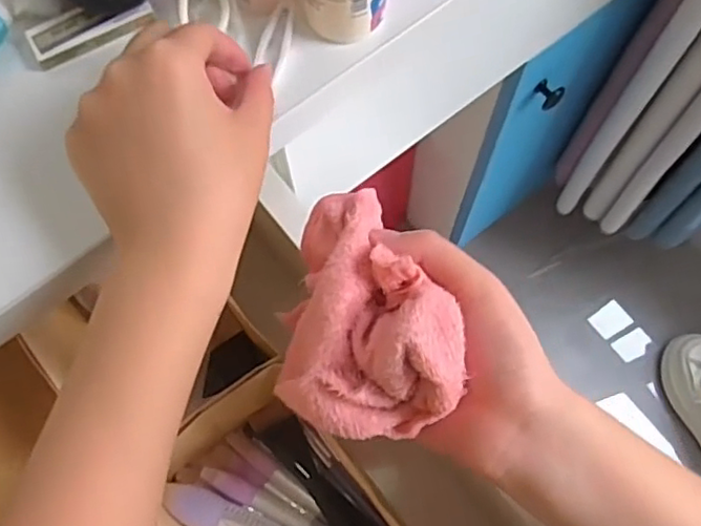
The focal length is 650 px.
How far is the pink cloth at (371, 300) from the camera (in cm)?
26.0
